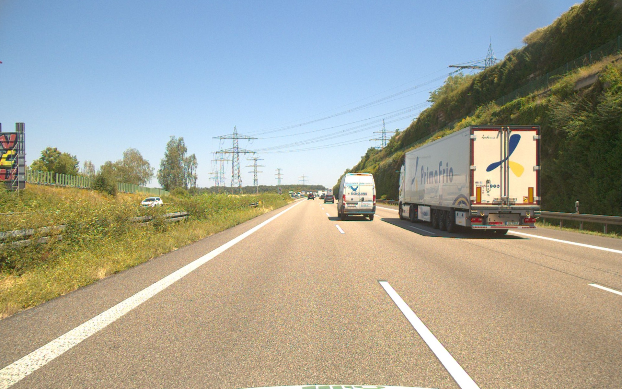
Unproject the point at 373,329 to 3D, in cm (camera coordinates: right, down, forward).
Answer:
(66, 152, 604)

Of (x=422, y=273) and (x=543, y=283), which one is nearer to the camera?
(x=543, y=283)

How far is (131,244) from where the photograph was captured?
13.2 metres

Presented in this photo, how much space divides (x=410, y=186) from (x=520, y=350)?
2628 cm

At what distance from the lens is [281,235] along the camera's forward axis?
19486mm

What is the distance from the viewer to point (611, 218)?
21.7 metres

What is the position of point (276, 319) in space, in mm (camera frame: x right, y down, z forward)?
(-490, 1509, 6457)

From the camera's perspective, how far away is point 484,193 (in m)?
18.1

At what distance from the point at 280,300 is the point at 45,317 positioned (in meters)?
3.04

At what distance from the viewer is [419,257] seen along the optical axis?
509 inches

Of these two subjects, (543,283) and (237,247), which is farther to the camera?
(237,247)

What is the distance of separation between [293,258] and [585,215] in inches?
664

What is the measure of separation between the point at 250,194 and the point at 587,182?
26.1 m

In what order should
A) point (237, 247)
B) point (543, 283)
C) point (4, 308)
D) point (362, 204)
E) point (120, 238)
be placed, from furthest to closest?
point (362, 204) → point (237, 247) → point (120, 238) → point (543, 283) → point (4, 308)

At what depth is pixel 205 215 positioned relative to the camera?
24490mm

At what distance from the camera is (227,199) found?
105ft

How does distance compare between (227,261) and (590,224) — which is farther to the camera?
(590,224)

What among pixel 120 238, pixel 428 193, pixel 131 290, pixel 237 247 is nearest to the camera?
pixel 131 290

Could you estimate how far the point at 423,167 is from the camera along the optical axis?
90.3ft

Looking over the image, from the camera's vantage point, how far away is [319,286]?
8.84 meters

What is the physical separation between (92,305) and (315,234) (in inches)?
530

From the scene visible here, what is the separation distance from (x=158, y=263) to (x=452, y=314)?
6.99m

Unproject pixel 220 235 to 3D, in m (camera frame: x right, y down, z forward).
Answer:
(-3.44, 1.54, 18.91)
